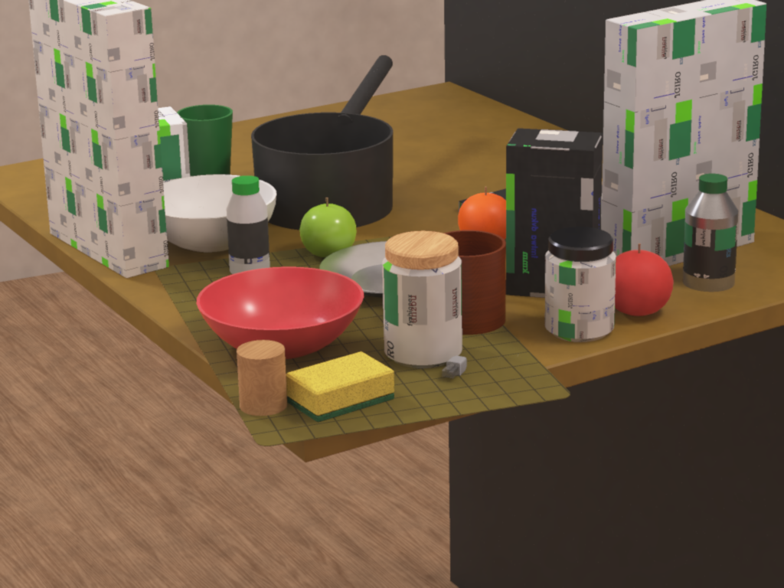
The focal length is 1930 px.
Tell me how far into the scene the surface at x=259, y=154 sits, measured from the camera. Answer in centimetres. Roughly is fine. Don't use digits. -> two hundred twenty-seven centimetres
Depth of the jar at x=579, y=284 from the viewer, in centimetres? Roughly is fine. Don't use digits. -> one hundred ninety-one centimetres
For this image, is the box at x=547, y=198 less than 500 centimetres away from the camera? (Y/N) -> Y
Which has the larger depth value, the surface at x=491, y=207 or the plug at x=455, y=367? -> the surface at x=491, y=207
